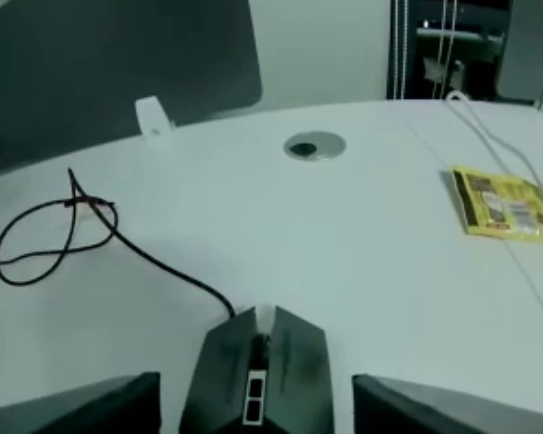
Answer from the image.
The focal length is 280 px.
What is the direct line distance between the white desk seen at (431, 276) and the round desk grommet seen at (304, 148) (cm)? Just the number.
18.4

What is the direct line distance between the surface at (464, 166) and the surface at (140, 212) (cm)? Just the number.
29.9

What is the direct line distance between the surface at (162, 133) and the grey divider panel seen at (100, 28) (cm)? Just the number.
16.0

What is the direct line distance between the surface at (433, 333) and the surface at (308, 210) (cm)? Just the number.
12.4

